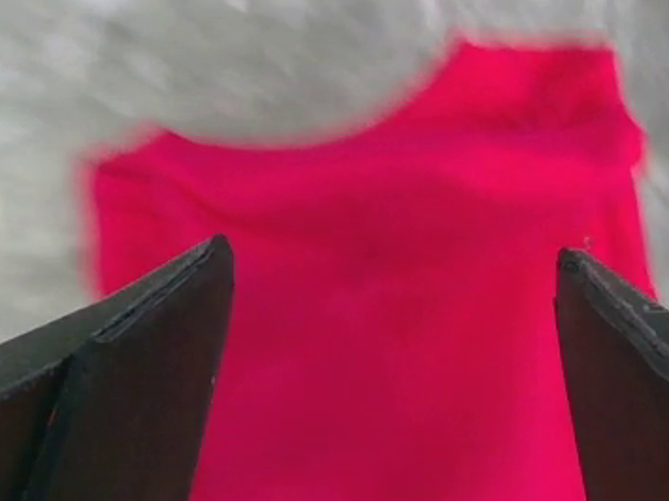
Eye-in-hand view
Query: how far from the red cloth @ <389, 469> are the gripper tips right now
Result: I'd put it at 17.9 cm.
